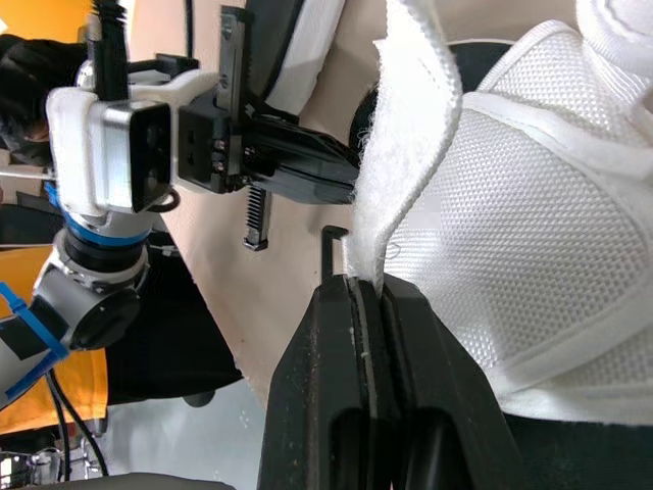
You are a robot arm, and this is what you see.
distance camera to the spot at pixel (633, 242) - 4.1 in
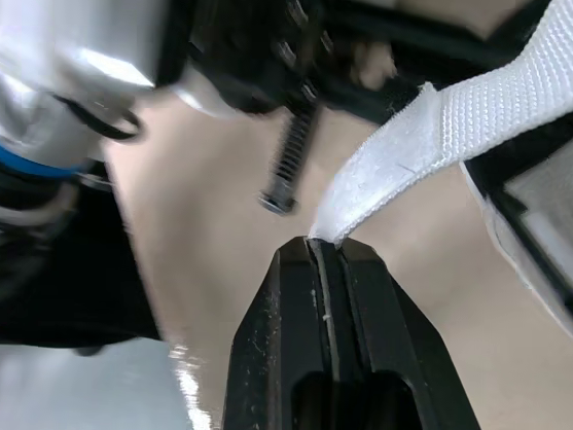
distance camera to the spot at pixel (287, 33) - 3.8 in
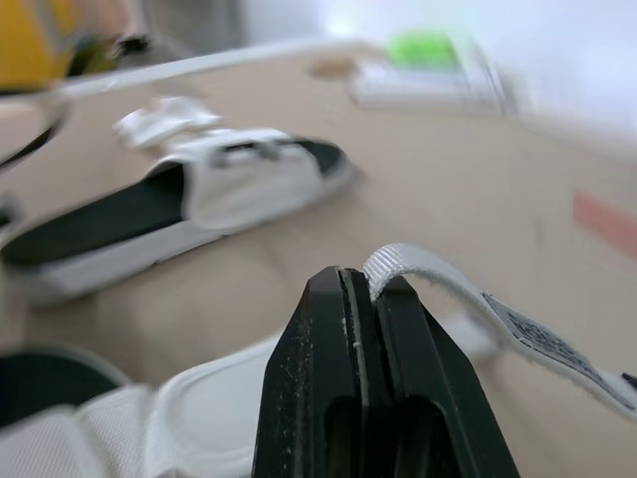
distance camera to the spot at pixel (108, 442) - 5.4 in
